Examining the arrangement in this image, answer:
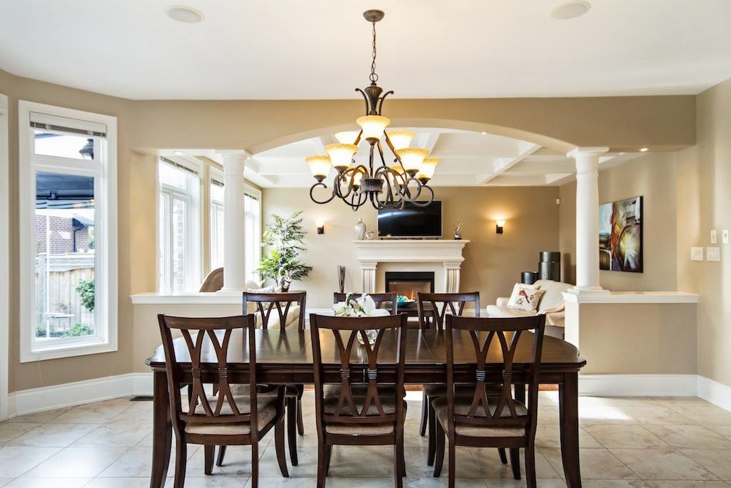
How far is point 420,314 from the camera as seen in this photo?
10.5ft

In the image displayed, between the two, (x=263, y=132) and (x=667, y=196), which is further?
(x=667, y=196)

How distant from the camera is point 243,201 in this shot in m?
4.17

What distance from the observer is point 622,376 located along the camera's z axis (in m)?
3.99

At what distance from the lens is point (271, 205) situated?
340 inches

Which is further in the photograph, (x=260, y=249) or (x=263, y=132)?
(x=260, y=249)

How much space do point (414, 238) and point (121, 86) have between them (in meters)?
5.53

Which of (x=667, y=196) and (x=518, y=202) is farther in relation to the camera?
(x=518, y=202)

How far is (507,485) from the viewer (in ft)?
8.08

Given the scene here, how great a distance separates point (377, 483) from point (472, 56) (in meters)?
2.71

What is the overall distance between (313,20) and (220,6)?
0.50 m

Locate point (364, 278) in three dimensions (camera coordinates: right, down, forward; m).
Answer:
(-0.02, 0.62, 8.25)

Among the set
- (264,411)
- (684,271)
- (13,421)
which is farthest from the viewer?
(684,271)

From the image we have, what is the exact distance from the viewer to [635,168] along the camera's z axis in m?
5.68

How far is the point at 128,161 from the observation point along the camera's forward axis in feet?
13.1

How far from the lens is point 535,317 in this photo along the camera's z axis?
2.04 metres

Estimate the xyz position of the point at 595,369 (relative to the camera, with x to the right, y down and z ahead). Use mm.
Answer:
(2000, 1091, 3982)

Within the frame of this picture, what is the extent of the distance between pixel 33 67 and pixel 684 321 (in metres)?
5.56

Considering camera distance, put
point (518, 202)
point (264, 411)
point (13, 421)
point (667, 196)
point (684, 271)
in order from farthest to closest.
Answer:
1. point (518, 202)
2. point (667, 196)
3. point (684, 271)
4. point (13, 421)
5. point (264, 411)

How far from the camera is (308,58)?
10.3ft

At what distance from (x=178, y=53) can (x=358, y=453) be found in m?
2.84

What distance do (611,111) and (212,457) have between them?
4003 mm

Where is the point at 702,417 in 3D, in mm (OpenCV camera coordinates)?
(2545, 1309, 3459)
